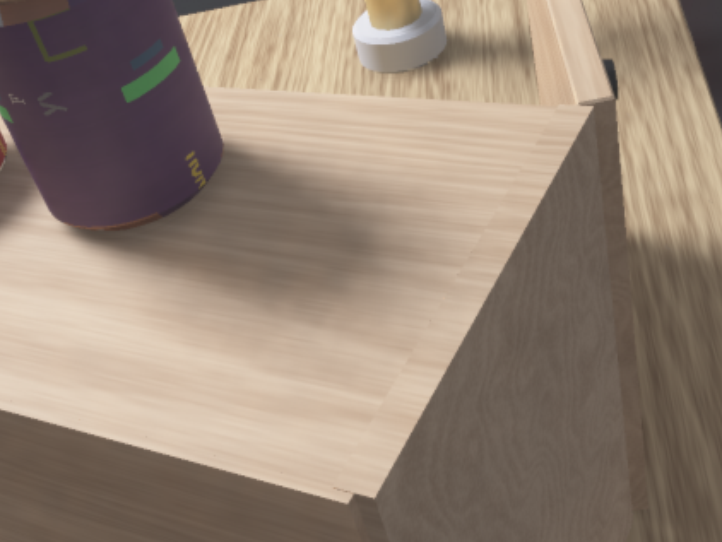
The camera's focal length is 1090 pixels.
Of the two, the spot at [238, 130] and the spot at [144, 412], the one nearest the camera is the spot at [144, 412].
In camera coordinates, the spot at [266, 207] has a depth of 40.1 cm.
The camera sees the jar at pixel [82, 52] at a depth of 36.0 cm.
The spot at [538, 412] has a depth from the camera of 39.6 cm.
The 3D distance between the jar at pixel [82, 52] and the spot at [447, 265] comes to 14.0 cm.
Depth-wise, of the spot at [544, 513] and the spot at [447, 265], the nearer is the spot at [447, 265].
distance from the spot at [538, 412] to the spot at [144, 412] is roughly 14.6 cm
